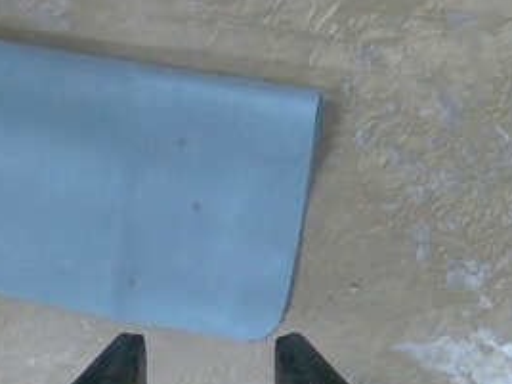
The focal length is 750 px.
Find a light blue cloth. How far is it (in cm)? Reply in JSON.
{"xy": [115, 188], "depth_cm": 18.8}
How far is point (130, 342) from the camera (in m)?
0.14
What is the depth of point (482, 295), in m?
0.18
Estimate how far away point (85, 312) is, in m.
0.20
